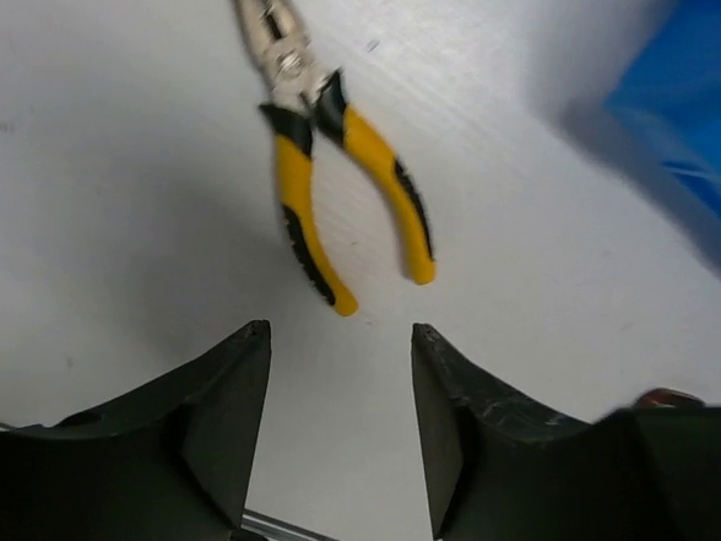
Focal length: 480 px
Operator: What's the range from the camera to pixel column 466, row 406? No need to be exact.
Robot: 82 mm
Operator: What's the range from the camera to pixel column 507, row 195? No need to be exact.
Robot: 225 mm
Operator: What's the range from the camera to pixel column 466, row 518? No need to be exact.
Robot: 76 mm
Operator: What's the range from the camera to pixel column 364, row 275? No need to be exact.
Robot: 229 mm
